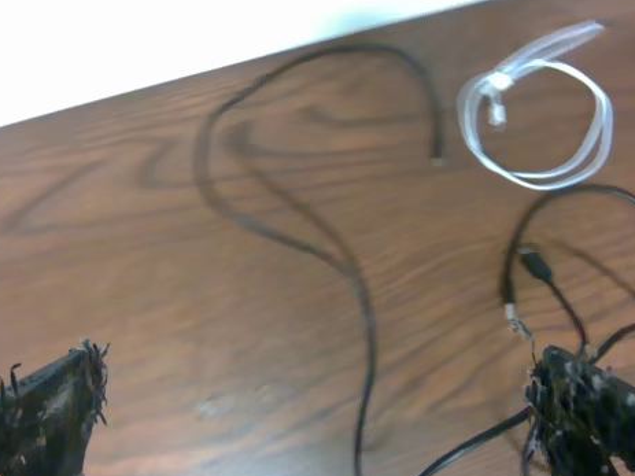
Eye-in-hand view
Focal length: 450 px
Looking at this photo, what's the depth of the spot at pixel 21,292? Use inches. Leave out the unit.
15.8
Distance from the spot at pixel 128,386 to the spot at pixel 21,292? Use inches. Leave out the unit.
5.4
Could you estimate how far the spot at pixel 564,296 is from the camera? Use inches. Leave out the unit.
14.7
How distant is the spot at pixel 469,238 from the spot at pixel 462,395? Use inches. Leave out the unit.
5.2
